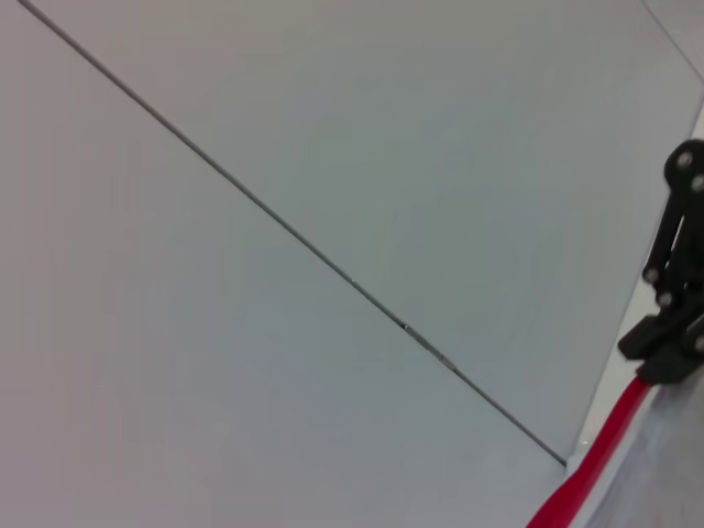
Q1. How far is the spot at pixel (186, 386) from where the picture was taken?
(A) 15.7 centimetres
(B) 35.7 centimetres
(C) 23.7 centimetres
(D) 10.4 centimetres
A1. B

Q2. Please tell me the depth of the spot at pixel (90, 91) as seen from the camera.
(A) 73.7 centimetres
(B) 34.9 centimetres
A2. B

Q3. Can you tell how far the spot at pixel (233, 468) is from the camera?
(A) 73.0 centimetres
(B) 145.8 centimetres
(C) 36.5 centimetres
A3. C

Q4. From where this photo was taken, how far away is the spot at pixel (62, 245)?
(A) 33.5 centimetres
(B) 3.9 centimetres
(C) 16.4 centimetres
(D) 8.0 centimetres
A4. A

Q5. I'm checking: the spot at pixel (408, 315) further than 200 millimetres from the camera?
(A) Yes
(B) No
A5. A

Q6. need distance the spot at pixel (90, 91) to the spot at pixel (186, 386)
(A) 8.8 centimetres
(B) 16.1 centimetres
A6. B

